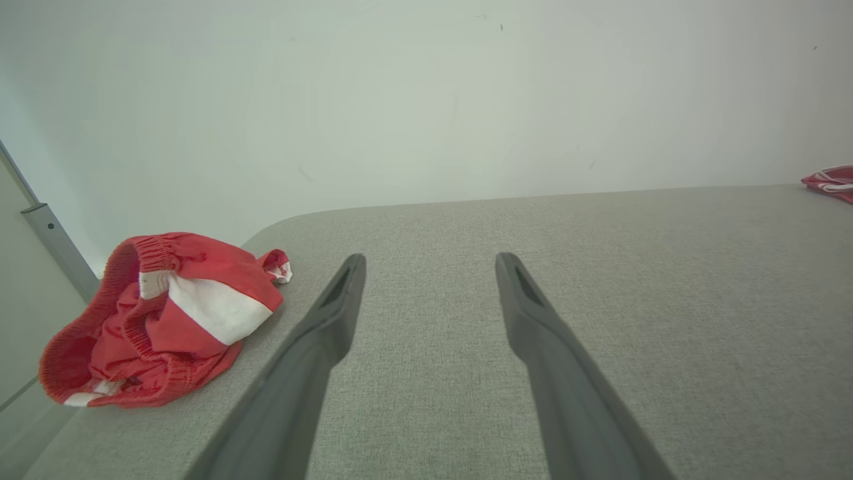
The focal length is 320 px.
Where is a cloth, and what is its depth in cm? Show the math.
Pixel: (188, 295)
Opposite edges: (103, 279), (228, 367)
Apparent size = √((228 − 103)² + (367 − 279)²) = 153 px
Actual size ≈ 11.1 cm
Distance = focal length × actual size / apparent size = 320 × 11.1 / 153 = 23.2 cm
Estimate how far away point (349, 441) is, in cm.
20.2
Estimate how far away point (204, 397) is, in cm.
23.5
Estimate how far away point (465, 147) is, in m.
0.631
